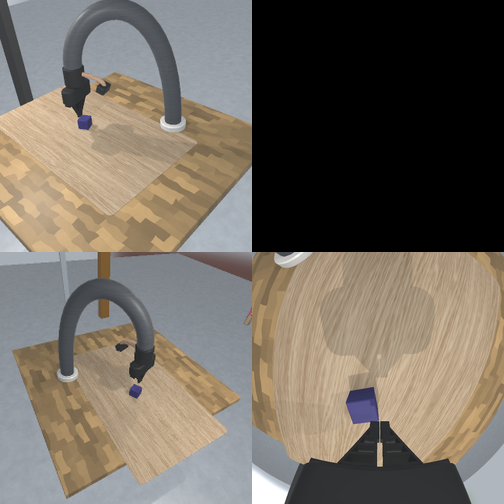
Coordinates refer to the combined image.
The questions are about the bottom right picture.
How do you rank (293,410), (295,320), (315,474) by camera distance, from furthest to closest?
(293,410) > (295,320) > (315,474)

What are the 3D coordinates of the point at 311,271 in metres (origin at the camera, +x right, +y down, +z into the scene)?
(-0.105, -0.168, 0.117)

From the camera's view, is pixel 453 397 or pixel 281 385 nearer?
pixel 281 385

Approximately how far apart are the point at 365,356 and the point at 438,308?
136mm

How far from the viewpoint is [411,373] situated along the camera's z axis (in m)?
0.183

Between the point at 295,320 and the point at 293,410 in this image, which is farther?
the point at 293,410

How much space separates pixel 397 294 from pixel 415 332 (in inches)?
2.39

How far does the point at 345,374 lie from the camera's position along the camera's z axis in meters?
0.179

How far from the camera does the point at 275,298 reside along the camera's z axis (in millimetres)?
125

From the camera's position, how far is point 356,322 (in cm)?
15.4

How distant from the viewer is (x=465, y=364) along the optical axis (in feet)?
0.598

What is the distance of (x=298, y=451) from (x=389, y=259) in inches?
18.66

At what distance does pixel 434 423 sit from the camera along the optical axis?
224mm

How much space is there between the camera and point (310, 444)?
0.766 feet

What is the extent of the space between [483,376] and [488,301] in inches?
6.52

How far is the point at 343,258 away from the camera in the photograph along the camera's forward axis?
0.115 meters

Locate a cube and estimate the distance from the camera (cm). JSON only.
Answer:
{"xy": [362, 406], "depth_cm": 15.5}

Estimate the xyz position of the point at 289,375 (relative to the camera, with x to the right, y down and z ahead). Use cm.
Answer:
(-15.4, -0.5, 17.3)
